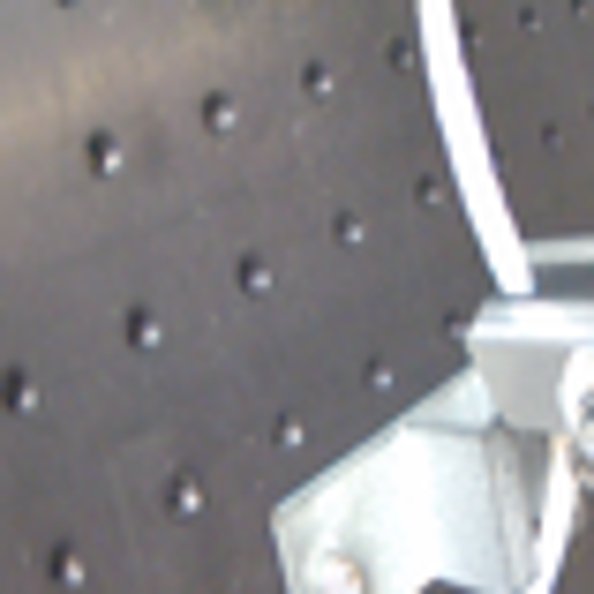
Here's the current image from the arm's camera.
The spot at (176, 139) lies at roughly 15.0 cm from the camera.
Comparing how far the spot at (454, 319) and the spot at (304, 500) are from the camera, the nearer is the spot at (304, 500).
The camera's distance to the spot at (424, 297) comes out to 18.2 cm.
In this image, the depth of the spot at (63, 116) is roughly 13.8 cm.
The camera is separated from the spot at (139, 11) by 14.6 cm.
